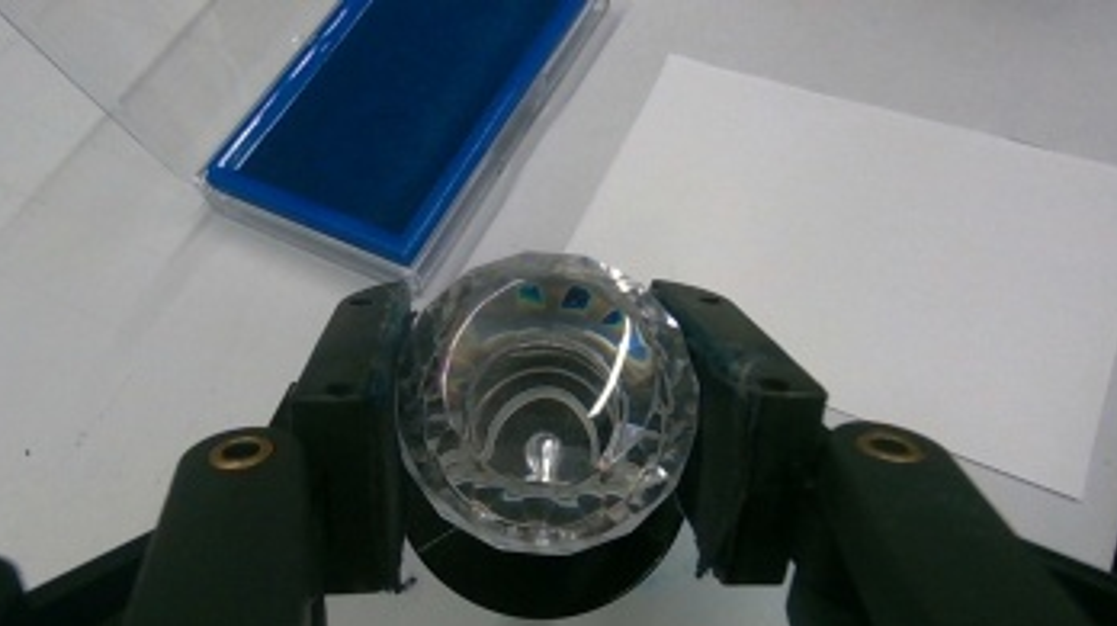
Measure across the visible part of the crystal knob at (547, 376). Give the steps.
Actual size ≈ 4.3 cm
Endpoints: (547, 255), (547, 553)
Size in pixels = 553 - 255 = 298 px
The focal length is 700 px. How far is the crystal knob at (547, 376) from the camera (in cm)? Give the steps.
Distance from the camera = focal length · actual size / size in pixels = 700 · 4.3 / 298 = 10.1 cm
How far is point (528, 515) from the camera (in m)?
0.092
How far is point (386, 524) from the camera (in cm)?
8.6
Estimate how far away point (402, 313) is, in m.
0.109
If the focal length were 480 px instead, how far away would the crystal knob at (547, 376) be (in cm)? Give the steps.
Distance from the camera = focal length · actual size / size in pixels = 480 · 4.3 / 298 = 6.9 cm
